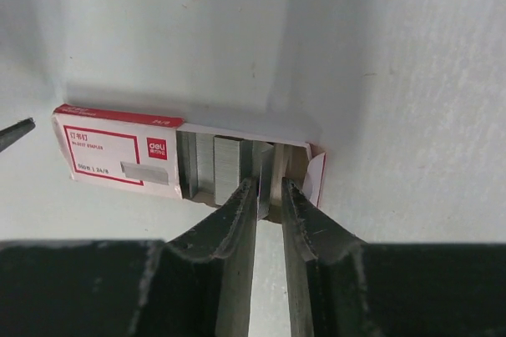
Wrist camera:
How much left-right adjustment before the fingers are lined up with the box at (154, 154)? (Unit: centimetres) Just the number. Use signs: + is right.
-5.0
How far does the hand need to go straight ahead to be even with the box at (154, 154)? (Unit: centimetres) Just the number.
0.7
